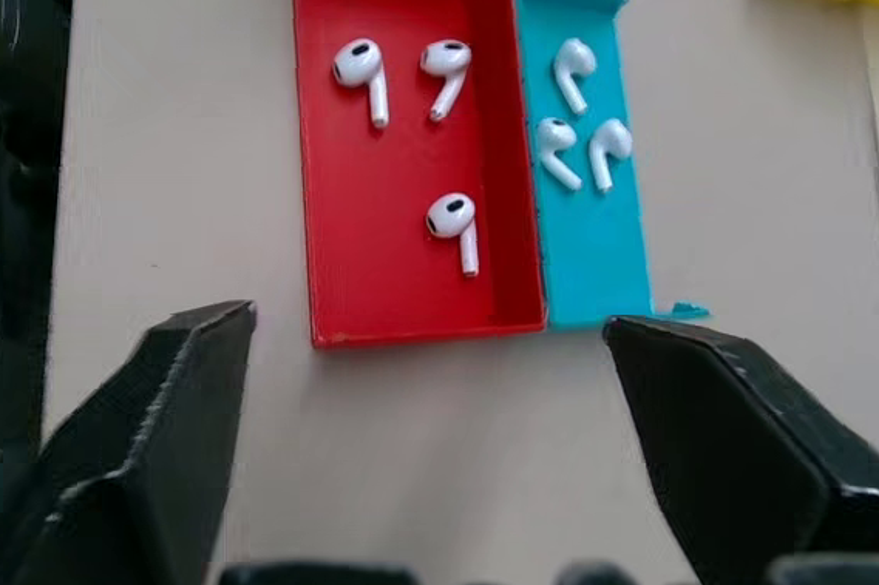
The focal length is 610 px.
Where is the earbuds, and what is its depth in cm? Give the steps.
Position in the image: (445, 73)
Edges: (445, 40), (445, 116)
Size in pixels = 116 - 40 = 76 px
True size ≈ 2.8 cm
Distance = focal length * true size / size in pixels = 610 * 2.8 / 76 = 22.5 cm
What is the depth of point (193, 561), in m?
0.07
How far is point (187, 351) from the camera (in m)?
0.07
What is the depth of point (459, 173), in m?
0.23
